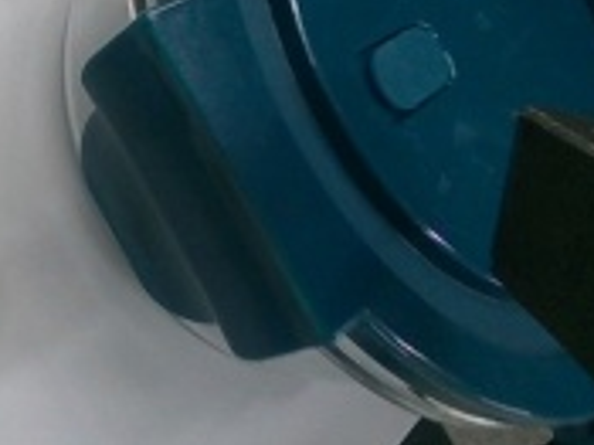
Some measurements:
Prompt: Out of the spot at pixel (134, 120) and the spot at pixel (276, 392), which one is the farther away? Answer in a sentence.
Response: The spot at pixel (276, 392) sits farther back.

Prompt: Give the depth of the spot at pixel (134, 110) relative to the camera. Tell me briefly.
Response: 4 inches.

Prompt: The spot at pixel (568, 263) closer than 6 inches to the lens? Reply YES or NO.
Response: YES.

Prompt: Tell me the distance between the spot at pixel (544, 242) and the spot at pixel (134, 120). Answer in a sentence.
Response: I get 2 inches.

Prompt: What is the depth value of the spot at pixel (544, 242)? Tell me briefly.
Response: Close to 4 inches.

